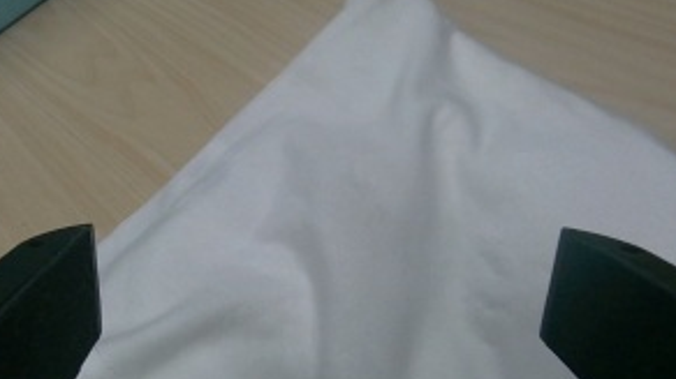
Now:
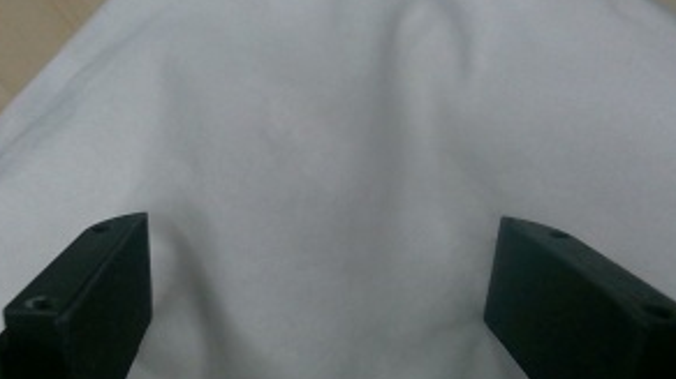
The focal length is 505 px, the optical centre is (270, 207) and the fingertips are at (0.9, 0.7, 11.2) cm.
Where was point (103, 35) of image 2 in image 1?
[242, 128]
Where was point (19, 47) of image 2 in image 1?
[178, 137]
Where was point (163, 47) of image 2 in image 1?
[283, 134]
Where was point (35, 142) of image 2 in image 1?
[203, 190]
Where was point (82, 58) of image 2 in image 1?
[229, 142]
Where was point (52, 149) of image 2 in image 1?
[214, 194]
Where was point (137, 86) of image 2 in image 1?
[268, 157]
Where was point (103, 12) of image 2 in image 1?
[241, 114]
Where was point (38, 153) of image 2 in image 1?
[205, 197]
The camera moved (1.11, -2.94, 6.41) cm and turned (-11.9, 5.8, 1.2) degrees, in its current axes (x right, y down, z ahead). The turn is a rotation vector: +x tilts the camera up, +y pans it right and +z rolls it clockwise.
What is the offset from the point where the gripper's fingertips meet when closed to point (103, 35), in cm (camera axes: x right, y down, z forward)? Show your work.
Same point in image 1: (242, 128)
Lens distortion: small
Without the rotation = (242, 128) rotated by (11.9, -5.8, -1.2) degrees = (184, 15)
Shift in x = 184 − 103 = 81 px
Pixels from centre = 184 − 270 = -86 px
Depth = (focal length × move right − pixels from centre × move ahead) / shift = (505 × 1.11 − (-86) × 6.41) / 81 = (560.55 − (-551.26)) / 81 = 1111.81 / 81 = 13.7 cm
Right of the camera = (x − centre x) × depth / focal length = (103 − 270) × 13.7 / 505 = -4.5 cm
Down from the camera = (y − centre y) × depth / focal length = (35 − 207) × 13.7 / 505 = -4.7 cm
Offset = (right, down, depth) − fingertips = (-4.5, -4.7, 13.7) − (0.9, 0.7, 11.2) = (-5.4, -5.4, 2.5) cm
Between the fingers? no
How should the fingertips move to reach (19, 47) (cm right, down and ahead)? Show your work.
Same point in image 1: (178, 137)
Lens distortion: small
Without the rotation = (178, 137) rotated by (11.9, -5.8, -1.2) degrees = (115, 25)
Shift in x = 115 − 19 = 96 px
Pixels from centre = 115 − 270 = -155 px
Depth = (focal length × move right − pixels from centre × move ahead) / shift = (505 × 1.11 − (-155) × 6.41) / 96 = (560.55 − (-993.55)) / 96 = 1554.1 / 96 = 16.2 cm
Right of the camera = (x − centre x) × depth / focal length = (19 − 270) × 16.2 / 505 = -8.1 cm
Down from the camera = (y − centre y) × depth / focal length = (47 − 207) × 16.2 / 505 = -5.1 cm
Offset = (right, down, depth) − fingertips = (-8.1, -5.1, 16.2) − (0.9, 0.7, 11.2) = (-9.0, -5.8, 5.0) cm
Between the fingers? no
